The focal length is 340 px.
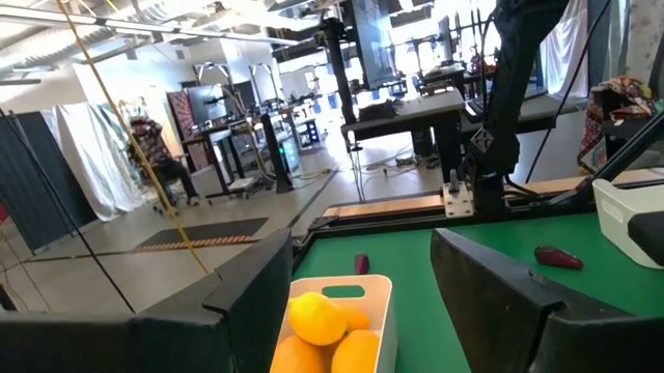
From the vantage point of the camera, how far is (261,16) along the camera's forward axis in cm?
466.9

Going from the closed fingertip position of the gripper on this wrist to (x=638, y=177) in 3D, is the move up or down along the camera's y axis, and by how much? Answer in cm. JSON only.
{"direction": "up", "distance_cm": 4.1}

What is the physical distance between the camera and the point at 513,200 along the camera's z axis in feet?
2.097

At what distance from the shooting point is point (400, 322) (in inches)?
17.14

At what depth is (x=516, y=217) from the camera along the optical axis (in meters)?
0.605

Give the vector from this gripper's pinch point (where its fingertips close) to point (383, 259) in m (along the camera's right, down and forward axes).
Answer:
(0.075, 0.103, 0.478)

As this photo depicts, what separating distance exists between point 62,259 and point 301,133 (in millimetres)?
3330

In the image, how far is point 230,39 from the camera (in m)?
4.741

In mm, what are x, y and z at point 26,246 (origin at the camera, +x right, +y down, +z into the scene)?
(-3609, 663, 3898)

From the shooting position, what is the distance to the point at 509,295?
68 millimetres

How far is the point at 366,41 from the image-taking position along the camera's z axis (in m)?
1.188

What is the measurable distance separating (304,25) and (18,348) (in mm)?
5443

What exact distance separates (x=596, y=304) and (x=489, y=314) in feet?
0.072

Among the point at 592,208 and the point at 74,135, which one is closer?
the point at 592,208

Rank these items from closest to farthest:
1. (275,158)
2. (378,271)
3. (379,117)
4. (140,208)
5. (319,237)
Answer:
(378,271)
(319,237)
(379,117)
(275,158)
(140,208)

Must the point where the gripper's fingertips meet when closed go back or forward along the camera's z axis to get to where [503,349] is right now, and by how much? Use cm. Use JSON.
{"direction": "back", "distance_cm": 3.8}

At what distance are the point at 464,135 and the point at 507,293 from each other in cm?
122.6

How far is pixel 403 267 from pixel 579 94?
5.176m

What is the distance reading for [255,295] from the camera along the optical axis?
72 mm

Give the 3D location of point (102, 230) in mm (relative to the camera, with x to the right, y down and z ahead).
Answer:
(-3058, 540, 4383)

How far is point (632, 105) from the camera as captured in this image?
2.110m

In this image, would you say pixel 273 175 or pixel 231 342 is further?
pixel 273 175

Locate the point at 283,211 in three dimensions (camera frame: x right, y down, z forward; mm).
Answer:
(-509, 224, 3372)

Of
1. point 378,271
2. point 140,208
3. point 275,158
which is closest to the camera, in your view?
point 378,271

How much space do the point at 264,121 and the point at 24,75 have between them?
3306 mm

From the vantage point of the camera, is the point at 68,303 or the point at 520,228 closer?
the point at 520,228

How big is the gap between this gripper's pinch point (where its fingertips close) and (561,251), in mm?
473
